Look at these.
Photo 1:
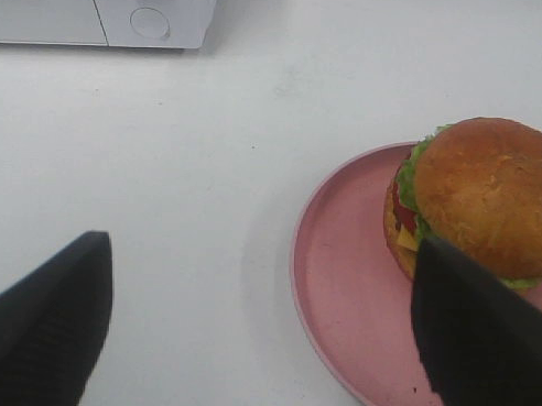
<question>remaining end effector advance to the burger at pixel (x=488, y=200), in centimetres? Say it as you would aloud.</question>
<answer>seventeen centimetres</answer>
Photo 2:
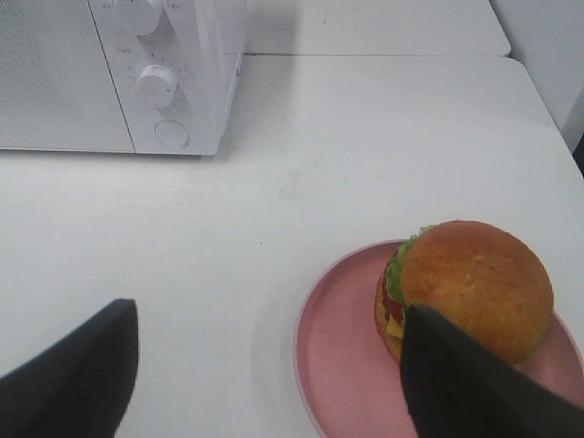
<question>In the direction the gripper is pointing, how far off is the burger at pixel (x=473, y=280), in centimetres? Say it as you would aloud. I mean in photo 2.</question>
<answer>seventeen centimetres</answer>
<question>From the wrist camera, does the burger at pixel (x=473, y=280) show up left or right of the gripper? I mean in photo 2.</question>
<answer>right</answer>
